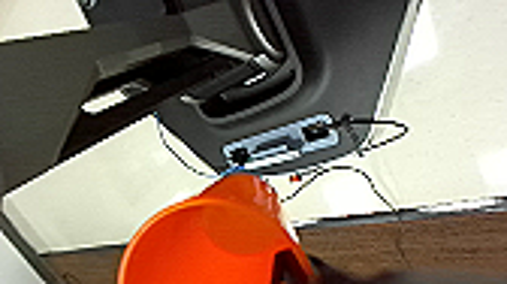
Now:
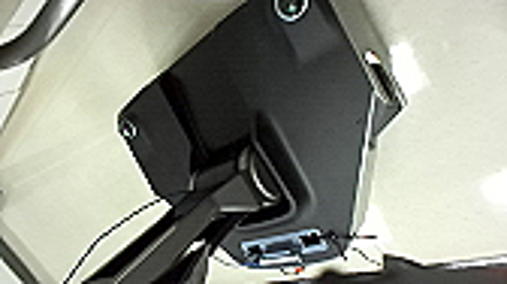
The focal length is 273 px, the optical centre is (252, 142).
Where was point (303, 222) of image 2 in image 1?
[308, 107]
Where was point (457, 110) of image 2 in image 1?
out of view
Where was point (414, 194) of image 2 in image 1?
[443, 114]
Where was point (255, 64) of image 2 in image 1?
out of view
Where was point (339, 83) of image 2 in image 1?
out of view
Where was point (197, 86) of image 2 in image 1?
out of view
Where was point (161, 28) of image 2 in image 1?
out of view
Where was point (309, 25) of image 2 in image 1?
out of view
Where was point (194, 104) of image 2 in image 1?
out of view
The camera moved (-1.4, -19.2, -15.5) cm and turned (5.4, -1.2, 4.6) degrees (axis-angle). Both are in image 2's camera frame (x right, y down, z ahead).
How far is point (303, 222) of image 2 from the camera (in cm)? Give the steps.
Match in image 1: (308, 107)
Lens distortion: small
Corrected for the turn = (308, 107) rotated by (-5.4, 1.2, -4.6) degrees = (312, 128)
Parallax in y = 128 - 222 = -94 px
Pixels from centre = 128 - 142 = -14 px
Depth = (focal length * move down - pixels from centre * move ahead) / parallax = (273 * (-19.2) - (-14) * (-15.5)) / (-94) = (-5241.6 - 217) / (-94) = -5458.6 / (-94) = 58.1 cm
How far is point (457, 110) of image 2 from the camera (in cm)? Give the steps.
Match in image 1: out of view, so can't triangulate
Depth ≈ 65.9 cm
